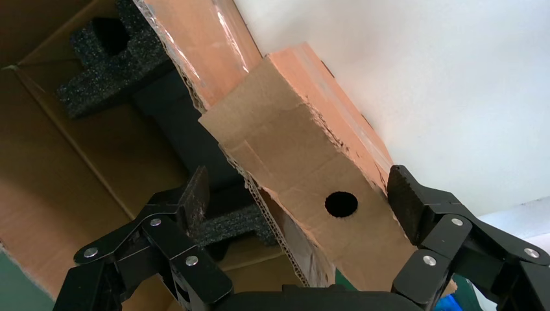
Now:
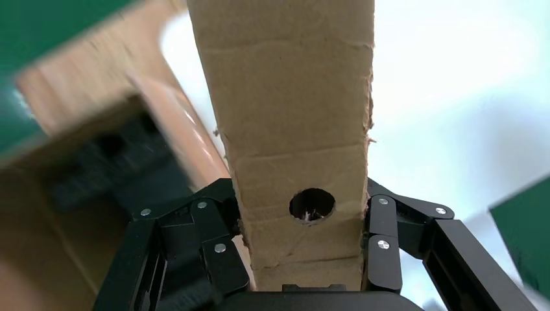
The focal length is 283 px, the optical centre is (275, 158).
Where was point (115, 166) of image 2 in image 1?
[120, 65]
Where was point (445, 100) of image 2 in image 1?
out of view
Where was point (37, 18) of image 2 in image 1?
out of view
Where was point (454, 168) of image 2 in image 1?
out of view
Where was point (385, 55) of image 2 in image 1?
out of view
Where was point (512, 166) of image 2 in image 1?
out of view
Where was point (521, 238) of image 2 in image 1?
out of view
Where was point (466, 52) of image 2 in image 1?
out of view
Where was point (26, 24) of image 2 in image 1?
out of view
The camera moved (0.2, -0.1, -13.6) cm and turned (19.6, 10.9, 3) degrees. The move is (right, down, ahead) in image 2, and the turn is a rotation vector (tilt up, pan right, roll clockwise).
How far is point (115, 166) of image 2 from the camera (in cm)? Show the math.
In image 1: (120, 65)
Lens distortion: small
Without the rotation = (120, 65) rotated by (-19.6, -10.9, -3) degrees = (49, 170)
Shift in x = 49 - 115 = -66 px
Pixels from centre = 49 - 275 = -226 px
Depth = (focal length * move right - pixels from centre * move ahead) / shift = (283 * 0.2 - (-226) * (-13.6)) / (-66) = (56.6 - 3073.6) / (-66) = -3017 / (-66) = 45.7 cm
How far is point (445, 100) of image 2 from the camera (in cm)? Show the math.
In image 1: out of view, so can't triangulate
Estimated depth ≈ 52.5 cm
